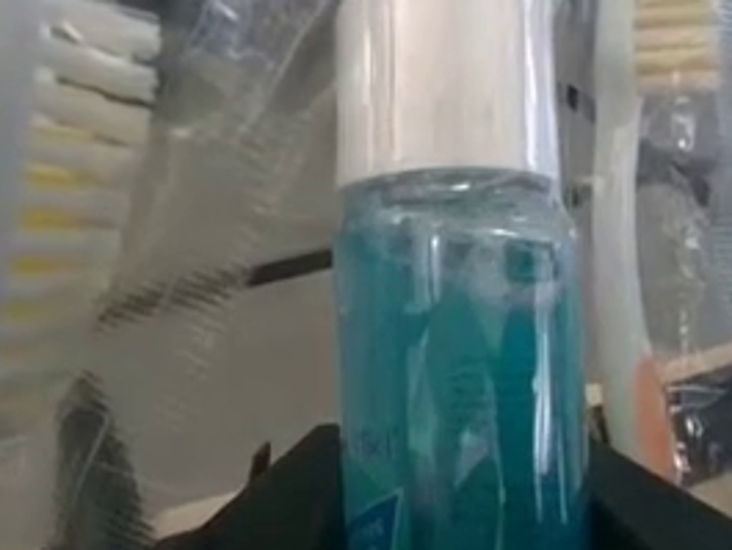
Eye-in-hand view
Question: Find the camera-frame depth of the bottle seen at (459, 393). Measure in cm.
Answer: 8.3 cm

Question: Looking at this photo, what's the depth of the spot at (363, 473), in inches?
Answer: 3.3 in

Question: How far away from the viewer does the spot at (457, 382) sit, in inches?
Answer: 3.3 in

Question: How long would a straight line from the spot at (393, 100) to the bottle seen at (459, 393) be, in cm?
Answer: 2.9 cm

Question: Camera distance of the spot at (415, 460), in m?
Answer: 0.081 m

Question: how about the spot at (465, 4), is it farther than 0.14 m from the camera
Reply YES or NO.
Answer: NO

